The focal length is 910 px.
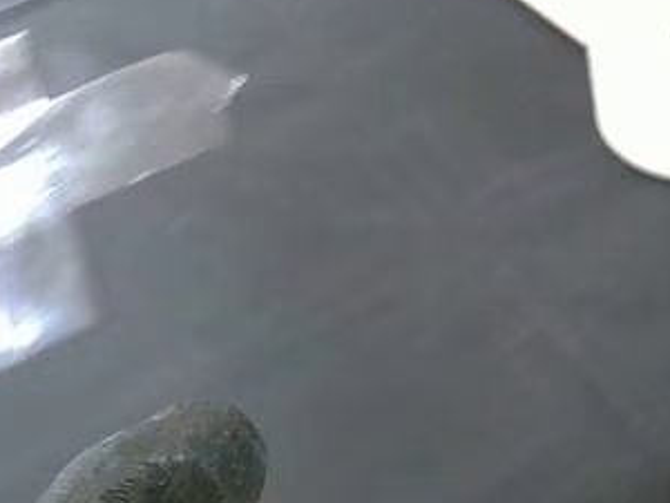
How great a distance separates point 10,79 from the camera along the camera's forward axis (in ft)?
1.271

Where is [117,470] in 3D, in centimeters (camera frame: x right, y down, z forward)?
(-1.8, 1.9, 8.0)

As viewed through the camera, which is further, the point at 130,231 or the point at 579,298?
the point at 130,231

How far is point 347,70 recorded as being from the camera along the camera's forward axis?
321 millimetres

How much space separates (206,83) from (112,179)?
0.165 ft

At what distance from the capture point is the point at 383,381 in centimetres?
23.0

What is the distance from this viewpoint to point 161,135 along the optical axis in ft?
1.095

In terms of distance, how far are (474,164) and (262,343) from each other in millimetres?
80

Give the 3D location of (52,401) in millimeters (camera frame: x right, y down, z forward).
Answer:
(-76, 42, 263)

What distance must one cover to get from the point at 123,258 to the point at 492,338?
127 millimetres

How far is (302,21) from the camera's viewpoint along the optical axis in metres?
0.351

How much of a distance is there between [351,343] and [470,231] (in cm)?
4.5

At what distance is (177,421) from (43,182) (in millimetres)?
260

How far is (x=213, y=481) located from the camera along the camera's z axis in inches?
3.38

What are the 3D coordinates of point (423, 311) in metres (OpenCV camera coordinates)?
(0.023, 0.016, 0.239)

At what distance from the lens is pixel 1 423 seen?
26.2cm

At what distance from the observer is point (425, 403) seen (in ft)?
0.726

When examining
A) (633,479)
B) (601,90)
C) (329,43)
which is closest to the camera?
(633,479)

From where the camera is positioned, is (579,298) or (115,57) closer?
(579,298)

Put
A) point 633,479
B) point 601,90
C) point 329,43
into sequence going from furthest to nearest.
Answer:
point 329,43
point 601,90
point 633,479

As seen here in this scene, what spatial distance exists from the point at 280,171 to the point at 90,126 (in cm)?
8.9

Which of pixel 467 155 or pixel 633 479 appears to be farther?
pixel 467 155

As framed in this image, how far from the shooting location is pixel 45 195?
0.329 m
